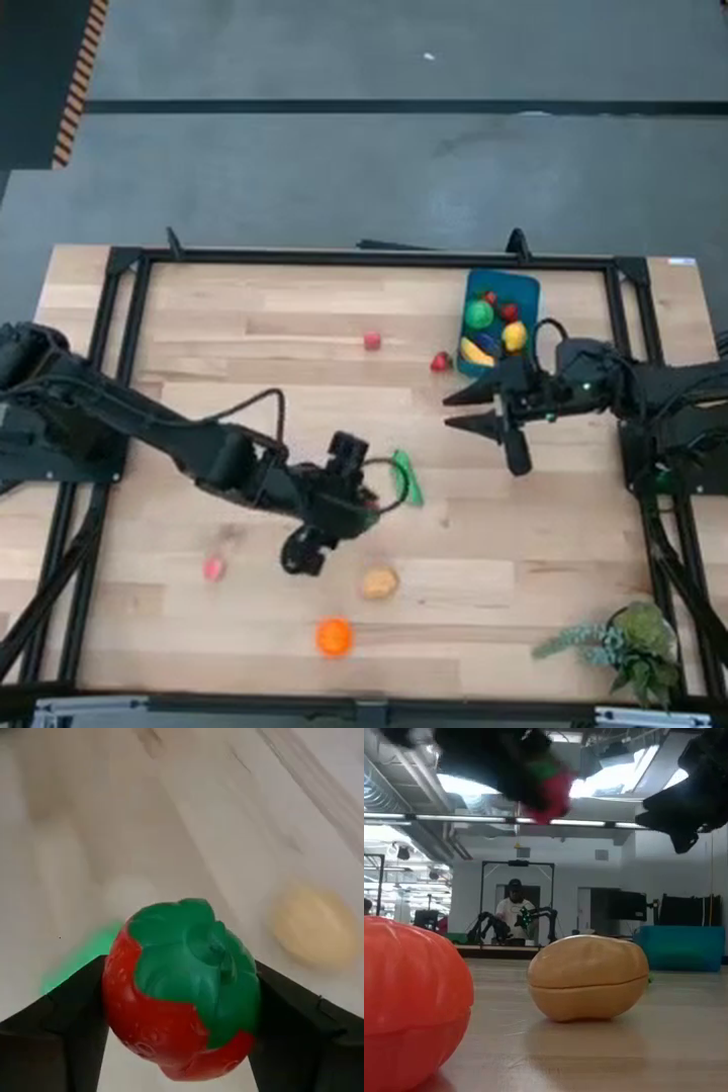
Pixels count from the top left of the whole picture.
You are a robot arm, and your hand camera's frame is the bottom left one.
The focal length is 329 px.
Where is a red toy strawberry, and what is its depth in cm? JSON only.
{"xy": [181, 993], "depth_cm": 7.1}
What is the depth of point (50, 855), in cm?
31.8
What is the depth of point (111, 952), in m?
0.085
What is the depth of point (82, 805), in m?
0.327
